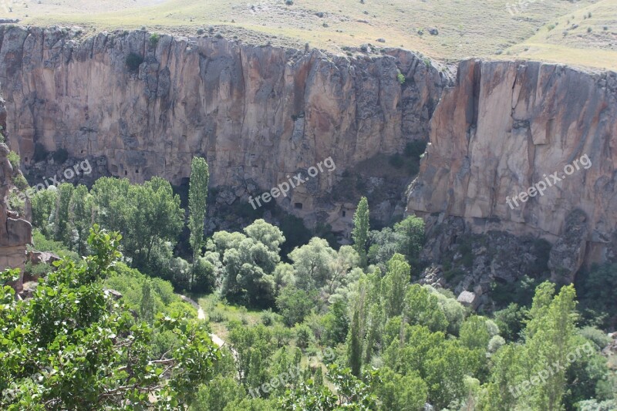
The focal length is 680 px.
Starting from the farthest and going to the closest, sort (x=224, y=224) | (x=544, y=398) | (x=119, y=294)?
1. (x=224, y=224)
2. (x=119, y=294)
3. (x=544, y=398)

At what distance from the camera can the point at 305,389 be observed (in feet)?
43.6

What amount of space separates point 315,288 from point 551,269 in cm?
1486

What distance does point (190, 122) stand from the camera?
201ft

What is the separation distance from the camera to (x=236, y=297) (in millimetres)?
46781

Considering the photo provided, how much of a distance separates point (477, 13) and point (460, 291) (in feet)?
147

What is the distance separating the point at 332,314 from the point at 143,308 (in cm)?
986

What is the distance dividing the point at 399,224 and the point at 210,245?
13922 millimetres

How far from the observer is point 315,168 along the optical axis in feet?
189

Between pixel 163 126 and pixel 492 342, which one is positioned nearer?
pixel 492 342

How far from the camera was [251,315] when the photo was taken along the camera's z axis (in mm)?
43281

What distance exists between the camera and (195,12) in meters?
76.4

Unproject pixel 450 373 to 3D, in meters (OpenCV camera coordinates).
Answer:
(5.84, 6.94, 28.23)

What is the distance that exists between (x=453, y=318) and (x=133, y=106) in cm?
3745

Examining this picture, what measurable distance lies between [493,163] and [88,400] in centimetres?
3943

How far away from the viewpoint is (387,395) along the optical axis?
24.7m

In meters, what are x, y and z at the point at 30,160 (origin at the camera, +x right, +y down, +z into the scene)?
(-26.17, -4.21, 64.38)

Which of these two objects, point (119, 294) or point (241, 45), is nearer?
point (119, 294)

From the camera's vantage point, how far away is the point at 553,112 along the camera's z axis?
43.5 metres

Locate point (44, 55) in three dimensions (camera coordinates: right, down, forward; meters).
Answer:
(-24.89, -14.10, 64.44)

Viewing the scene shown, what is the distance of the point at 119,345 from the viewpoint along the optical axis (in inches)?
484

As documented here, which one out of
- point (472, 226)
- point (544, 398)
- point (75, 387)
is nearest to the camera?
point (75, 387)
